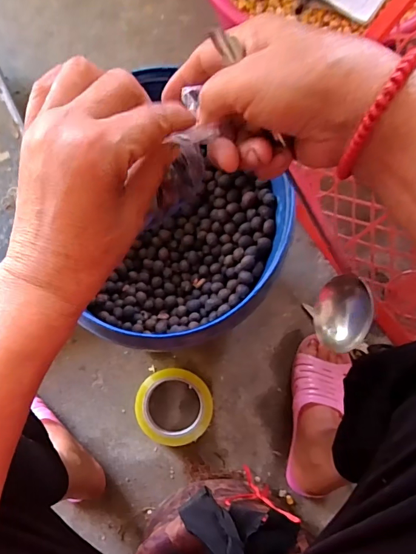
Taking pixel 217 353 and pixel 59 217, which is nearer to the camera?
pixel 59 217

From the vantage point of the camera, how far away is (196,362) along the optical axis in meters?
0.62

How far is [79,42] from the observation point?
0.75 metres

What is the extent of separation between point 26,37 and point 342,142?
2.382 feet

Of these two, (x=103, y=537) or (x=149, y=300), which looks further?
(x=103, y=537)

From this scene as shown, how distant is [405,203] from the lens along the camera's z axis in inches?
8.80

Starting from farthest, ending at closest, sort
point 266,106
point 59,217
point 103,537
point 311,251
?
point 311,251 > point 103,537 > point 266,106 > point 59,217

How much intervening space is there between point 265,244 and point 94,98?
273 millimetres

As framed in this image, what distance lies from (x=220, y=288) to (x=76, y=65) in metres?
0.28

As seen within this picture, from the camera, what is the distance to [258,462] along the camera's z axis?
0.58 metres

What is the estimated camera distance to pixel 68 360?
615 millimetres

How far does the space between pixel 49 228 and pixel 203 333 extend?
0.21m

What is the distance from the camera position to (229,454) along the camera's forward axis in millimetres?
586

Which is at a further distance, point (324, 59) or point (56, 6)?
point (56, 6)

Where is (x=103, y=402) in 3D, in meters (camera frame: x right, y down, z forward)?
(-0.163, 0.198, 0.594)

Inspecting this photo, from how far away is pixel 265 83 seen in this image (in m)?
0.22

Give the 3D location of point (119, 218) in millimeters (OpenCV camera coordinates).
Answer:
(-47, -28, 215)

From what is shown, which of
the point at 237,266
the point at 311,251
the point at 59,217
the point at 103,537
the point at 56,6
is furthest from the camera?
the point at 56,6

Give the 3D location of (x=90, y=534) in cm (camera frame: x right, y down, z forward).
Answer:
(-17.8, 39.6, 53.9)

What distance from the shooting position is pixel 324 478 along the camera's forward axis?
492 mm

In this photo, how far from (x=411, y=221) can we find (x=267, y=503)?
1.206ft

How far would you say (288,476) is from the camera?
566 millimetres

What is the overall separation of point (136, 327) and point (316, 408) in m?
0.27
